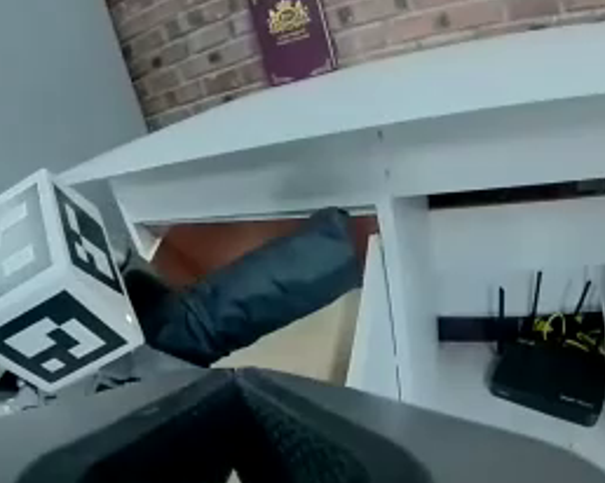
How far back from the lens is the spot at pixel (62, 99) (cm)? 65.0 cm from the camera.
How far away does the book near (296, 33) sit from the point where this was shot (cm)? About 68.6 cm.
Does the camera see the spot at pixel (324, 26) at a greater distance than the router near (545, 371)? No
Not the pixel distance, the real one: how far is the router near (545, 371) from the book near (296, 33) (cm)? I'd say 96.5 cm.
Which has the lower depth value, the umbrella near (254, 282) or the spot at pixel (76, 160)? The umbrella near (254, 282) is closest.
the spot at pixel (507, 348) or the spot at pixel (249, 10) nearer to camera The spot at pixel (249, 10) is closer to the camera.
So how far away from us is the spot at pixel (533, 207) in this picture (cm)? About 64.3 cm from the camera.
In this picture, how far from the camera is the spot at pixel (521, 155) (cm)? 24.8 cm, roughly.
